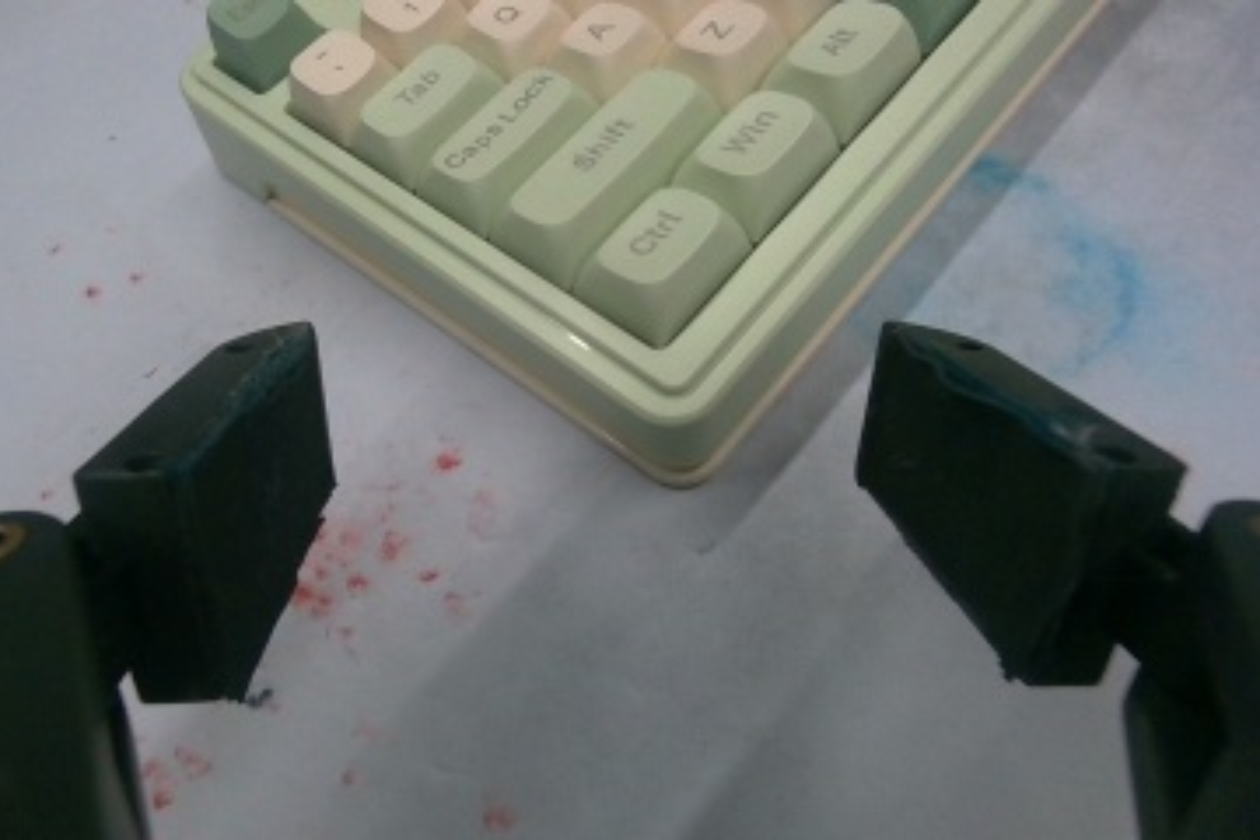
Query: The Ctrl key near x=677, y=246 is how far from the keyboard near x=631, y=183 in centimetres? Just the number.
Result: 1.6
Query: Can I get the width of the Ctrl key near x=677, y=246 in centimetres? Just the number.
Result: 2.2
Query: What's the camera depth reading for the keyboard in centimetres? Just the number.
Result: 11.9
